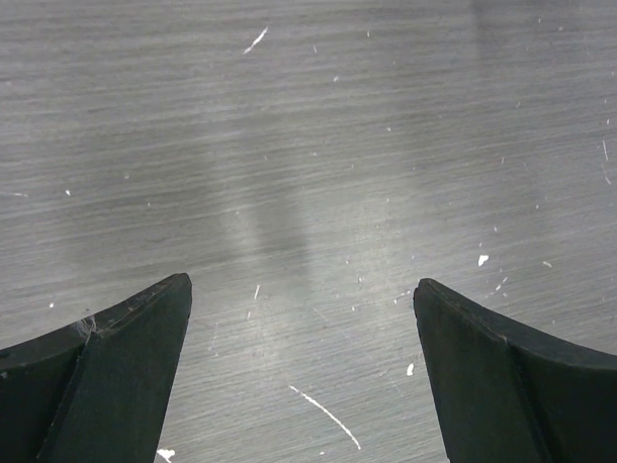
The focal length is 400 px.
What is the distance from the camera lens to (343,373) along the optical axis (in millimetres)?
295

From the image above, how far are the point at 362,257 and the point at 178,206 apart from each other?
13.6 centimetres

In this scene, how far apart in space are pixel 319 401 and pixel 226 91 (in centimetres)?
23.2

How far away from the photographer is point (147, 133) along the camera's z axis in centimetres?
25.7

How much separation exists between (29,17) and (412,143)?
0.26m

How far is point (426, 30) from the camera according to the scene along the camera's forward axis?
0.30 metres

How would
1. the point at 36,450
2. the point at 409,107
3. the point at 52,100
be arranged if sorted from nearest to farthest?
the point at 36,450 → the point at 52,100 → the point at 409,107

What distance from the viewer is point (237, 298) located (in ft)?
0.90

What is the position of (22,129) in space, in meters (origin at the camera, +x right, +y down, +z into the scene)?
(-0.176, -0.063, 0.240)

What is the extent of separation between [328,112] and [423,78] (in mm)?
81

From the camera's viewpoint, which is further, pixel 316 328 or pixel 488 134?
pixel 488 134

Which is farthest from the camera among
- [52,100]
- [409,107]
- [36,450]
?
[409,107]

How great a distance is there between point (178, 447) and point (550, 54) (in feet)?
1.38

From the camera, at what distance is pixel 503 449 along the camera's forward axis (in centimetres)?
8.3

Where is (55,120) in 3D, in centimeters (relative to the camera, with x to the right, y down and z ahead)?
(-15.8, -6.9, 24.4)

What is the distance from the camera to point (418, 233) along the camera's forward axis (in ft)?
1.00

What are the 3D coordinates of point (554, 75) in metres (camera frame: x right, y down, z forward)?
(0.206, -0.131, 0.330)

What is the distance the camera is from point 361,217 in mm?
295

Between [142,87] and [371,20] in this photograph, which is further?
[371,20]

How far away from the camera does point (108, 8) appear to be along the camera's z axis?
0.25m

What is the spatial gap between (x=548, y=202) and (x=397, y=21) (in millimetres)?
194

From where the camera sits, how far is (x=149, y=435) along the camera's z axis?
11.0 centimetres

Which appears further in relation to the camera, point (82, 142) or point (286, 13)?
point (286, 13)
